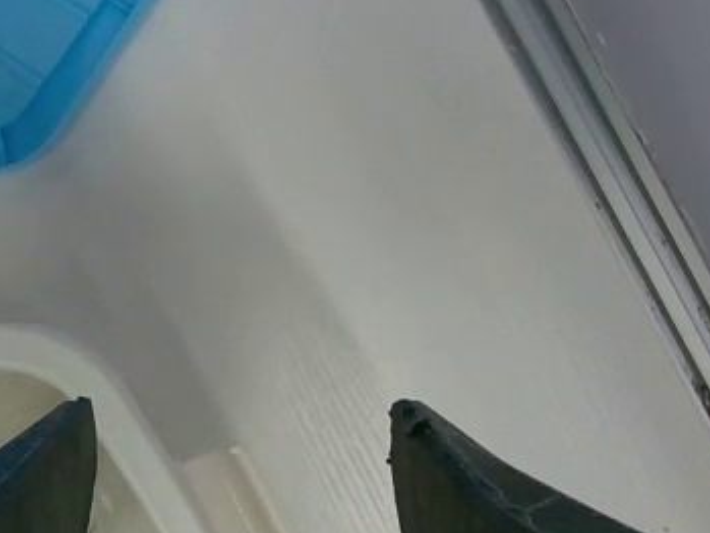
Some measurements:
Query: distance from camera to the spot at (708, 485), in millimeters?
Result: 457 millimeters
Query: Depth of the spot at (422, 365) from the viewer, in millimeters?
Result: 434 millimeters
Query: Which has the lower depth value, the spot at (515, 350) or the spot at (143, 424)?
Result: The spot at (143, 424)
Query: Is the spot at (145, 245) further back in the scene than the spot at (633, 135)?
Result: Nope
Query: Give the depth of the spot at (106, 359) relative to the camera. I need it in millimeters.
Result: 405 millimeters
